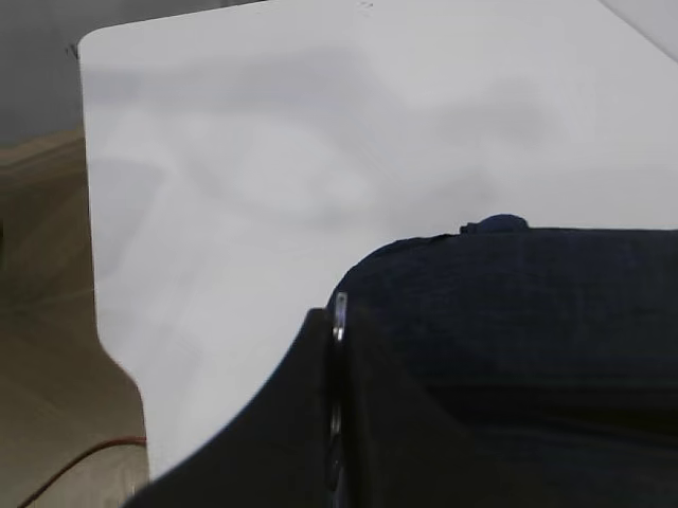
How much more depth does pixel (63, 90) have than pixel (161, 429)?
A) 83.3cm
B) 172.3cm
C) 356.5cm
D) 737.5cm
A)
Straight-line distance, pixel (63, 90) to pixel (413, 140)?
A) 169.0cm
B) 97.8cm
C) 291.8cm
B)
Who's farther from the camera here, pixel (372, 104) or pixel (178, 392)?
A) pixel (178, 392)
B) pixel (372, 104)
B)
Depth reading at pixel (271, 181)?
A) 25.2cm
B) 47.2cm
B)
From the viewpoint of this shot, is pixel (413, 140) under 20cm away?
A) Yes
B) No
B)
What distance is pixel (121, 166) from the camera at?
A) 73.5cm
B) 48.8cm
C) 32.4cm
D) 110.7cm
B)
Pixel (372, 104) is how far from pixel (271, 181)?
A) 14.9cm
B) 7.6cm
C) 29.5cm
A)
